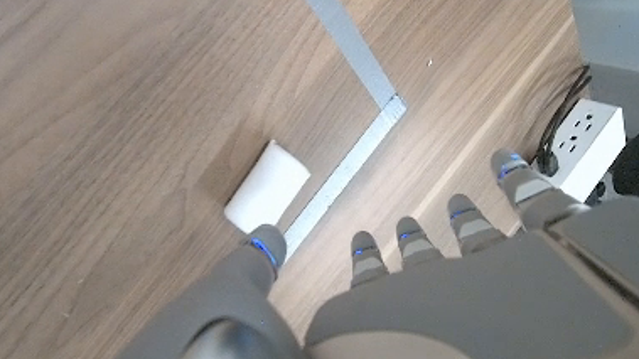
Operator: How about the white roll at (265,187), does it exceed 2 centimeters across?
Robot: Yes.
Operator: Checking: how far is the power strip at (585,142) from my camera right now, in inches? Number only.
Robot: 15.7
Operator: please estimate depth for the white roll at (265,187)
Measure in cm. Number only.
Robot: 23.9
